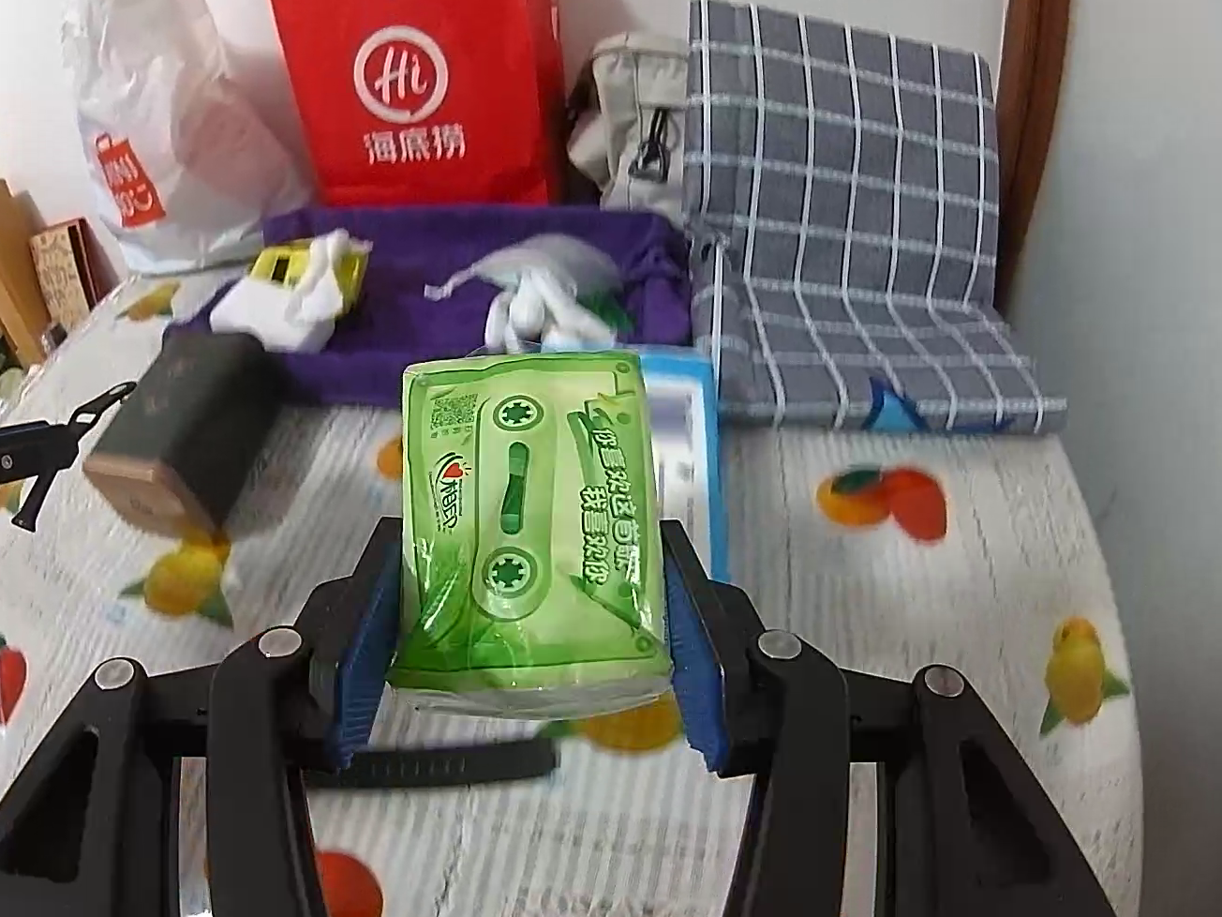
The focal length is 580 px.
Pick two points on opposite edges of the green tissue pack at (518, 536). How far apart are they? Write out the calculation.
True size ≈ 4.7 cm
Edges: (403, 542), (658, 530)
Size in the image = √((658 − 403)² + (542 − 530)²) = 255 px
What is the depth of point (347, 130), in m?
0.469
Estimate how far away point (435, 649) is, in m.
0.094
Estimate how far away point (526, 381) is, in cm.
11.8
